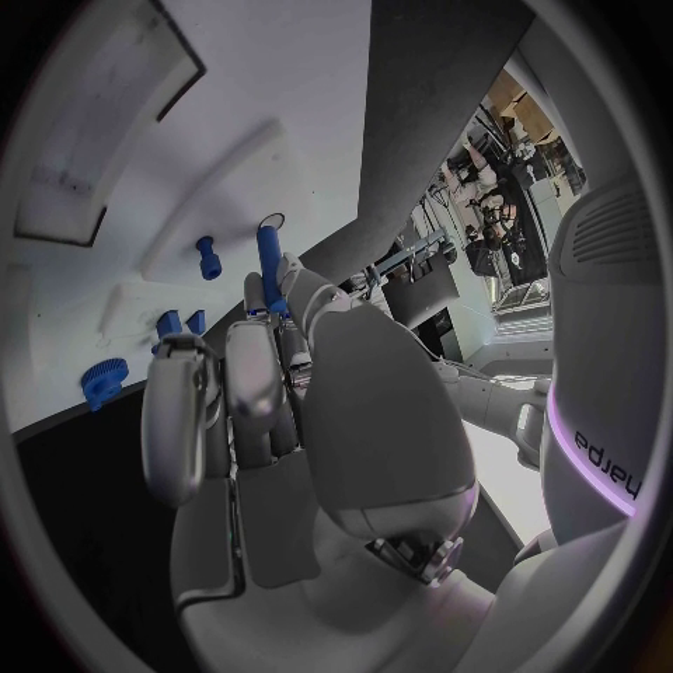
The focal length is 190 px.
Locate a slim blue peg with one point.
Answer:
[268,265]

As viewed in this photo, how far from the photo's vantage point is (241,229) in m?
0.12

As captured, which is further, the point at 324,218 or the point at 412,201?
the point at 412,201

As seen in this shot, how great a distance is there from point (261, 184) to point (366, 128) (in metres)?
0.08

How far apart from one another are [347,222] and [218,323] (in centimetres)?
23.3

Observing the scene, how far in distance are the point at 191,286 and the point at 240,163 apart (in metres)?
0.10

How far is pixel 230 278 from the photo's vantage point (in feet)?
0.56

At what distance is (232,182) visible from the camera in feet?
0.26

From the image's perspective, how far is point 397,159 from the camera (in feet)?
0.48

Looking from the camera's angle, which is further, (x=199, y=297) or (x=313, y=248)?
(x=313, y=248)

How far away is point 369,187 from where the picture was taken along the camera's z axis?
17.6 centimetres

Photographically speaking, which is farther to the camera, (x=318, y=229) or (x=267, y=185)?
(x=318, y=229)

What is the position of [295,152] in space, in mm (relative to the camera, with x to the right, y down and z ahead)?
(-21, -85, 88)

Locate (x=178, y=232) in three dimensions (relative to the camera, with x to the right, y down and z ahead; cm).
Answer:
(-8.6, -4.7, 7.9)

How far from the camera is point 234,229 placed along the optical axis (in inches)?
4.37

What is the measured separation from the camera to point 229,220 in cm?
10.1

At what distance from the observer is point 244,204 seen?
3.83 inches

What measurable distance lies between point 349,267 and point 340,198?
310mm
